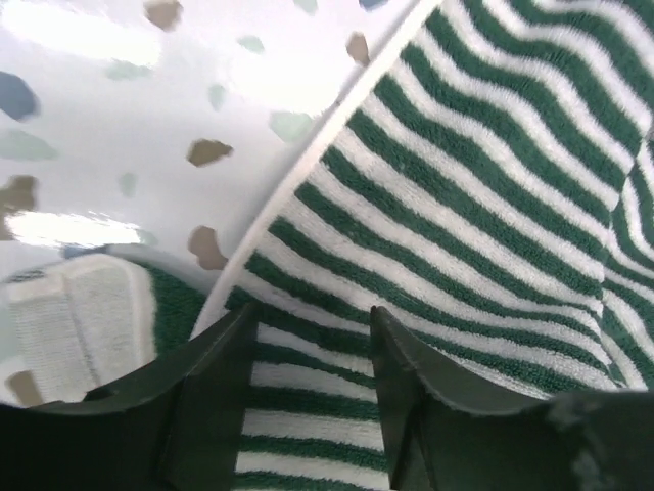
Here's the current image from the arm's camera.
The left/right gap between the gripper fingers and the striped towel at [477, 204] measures 0.071 metres right.
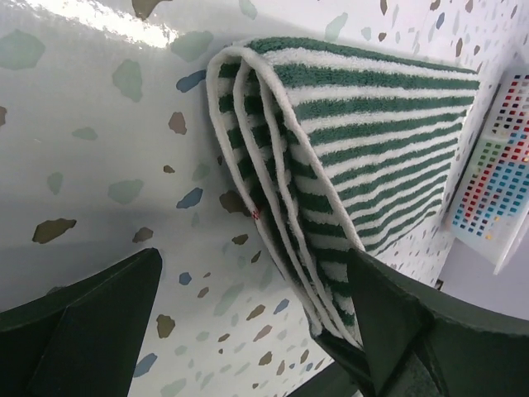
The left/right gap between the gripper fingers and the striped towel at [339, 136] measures 0.052 metres right.
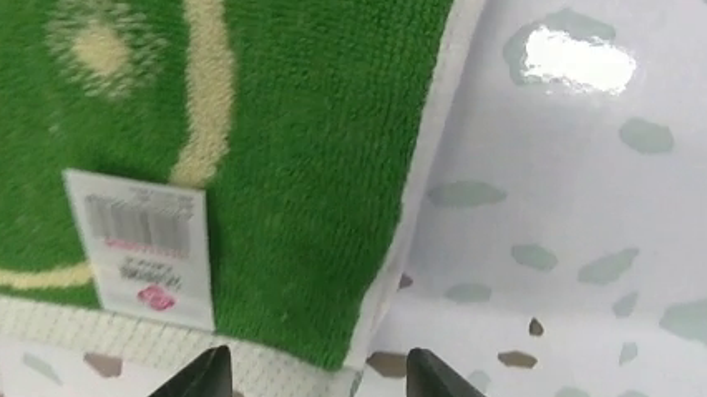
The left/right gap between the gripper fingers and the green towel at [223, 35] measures 0.017 metres left.
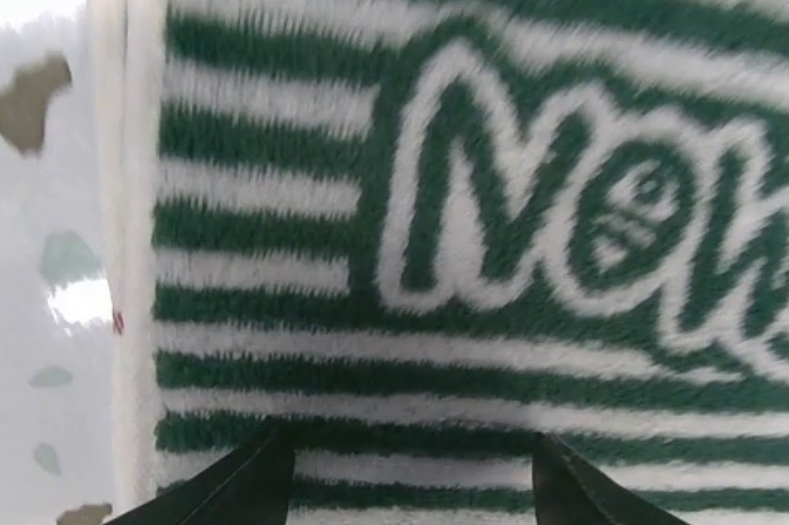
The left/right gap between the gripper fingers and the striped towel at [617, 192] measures 0.045 metres right.
